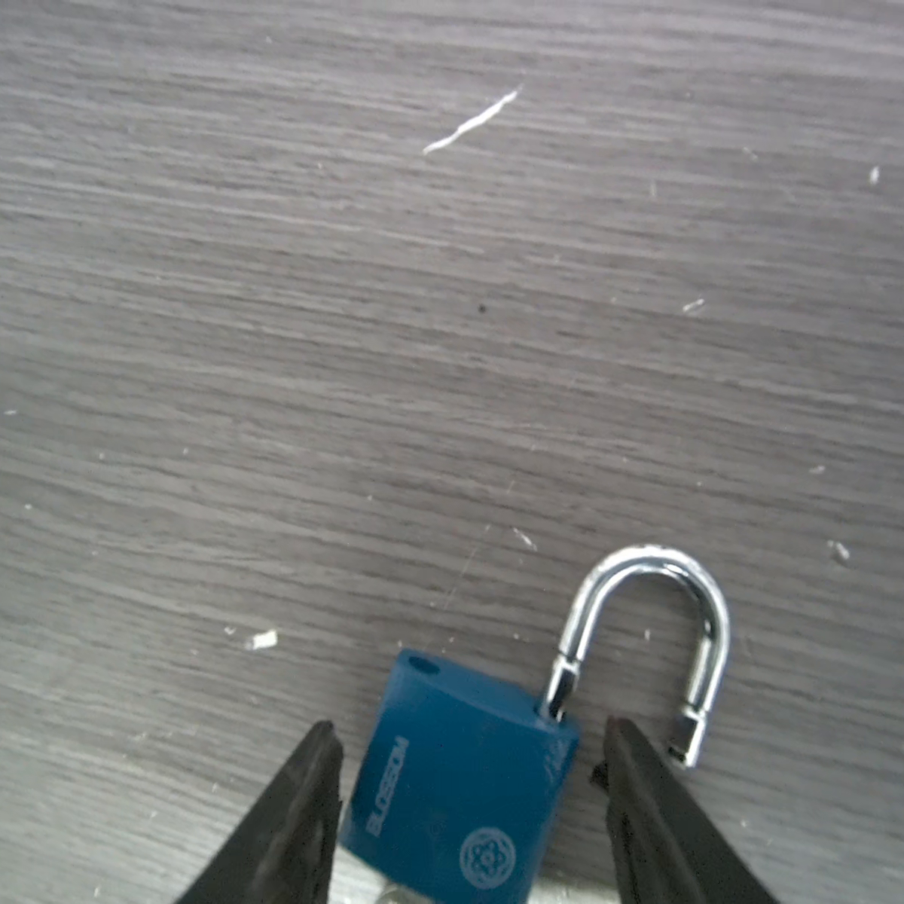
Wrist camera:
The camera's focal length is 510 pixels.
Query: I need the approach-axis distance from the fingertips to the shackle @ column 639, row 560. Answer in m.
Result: 0.021 m
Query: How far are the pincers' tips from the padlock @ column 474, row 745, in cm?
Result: 0.3 cm
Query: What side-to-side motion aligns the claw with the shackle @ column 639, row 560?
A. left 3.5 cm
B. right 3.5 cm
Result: B
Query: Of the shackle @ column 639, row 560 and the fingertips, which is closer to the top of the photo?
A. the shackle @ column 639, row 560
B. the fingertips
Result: A
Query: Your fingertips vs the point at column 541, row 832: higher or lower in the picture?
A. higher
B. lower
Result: A
